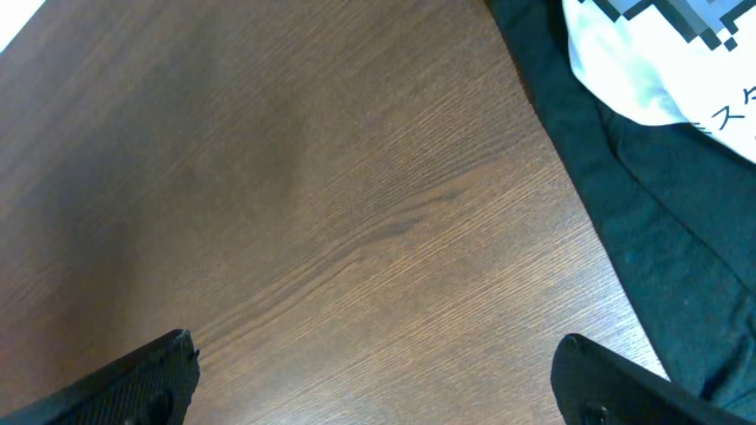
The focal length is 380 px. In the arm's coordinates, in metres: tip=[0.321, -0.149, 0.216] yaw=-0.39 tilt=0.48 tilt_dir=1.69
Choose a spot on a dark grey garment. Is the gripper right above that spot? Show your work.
Dark grey garment: pixel (638, 237)
Spot straight below the gripper: (443, 250)
Gap right in the picture ~ 0.140 m
Gap up in the picture ~ 0.014 m
Picture right, in the arm's axes = (cos(yaw), sin(yaw)) = (cos(-0.39), sin(-0.39)) = (0.925, -0.380)
Picture up, in the arm's axes = (-sin(yaw), cos(yaw)) = (0.380, 0.925)
Move = gap right * picture right + gap up * picture up = 0.140 * (0.925, -0.380) + 0.014 * (0.380, 0.925) = (0.135, -0.040) m
Target = tip + move = (0.321, -0.149) + (0.135, -0.040) = (0.456, -0.189) m
Distance to move = sqrt(0.135**2 + (-0.040)**2) = 0.141 m
Lined up (within 0.02 m)? 0.141 >= 0.02, so no
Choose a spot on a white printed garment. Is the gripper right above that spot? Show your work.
White printed garment: pixel (673, 59)
Spot straight below the gripper: (443, 250)
Gap right in the picture ~ 0.147 m
Gap up in the picture ~ 0.131 m
Picture right, in the arm's axes = (cos(yaw), sin(yaw)) = (cos(-0.39), sin(-0.39)) = (0.925, -0.380)
Picture up, in the arm's axes = (-sin(yaw), cos(yaw)) = (0.380, 0.925)
Move = gap right * picture right + gap up * picture up = 0.147 * (0.925, -0.380) + 0.131 * (0.380, 0.925) = (0.186, 0.065) m
Target = tip + move = (0.321, -0.149) + (0.186, 0.065) = (0.507, -0.084) m
Distance to move = sqrt(0.186**2 + 0.065**2) = 0.197 m
Lined up (within 0.02 m)? 0.197 >= 0.02, so no
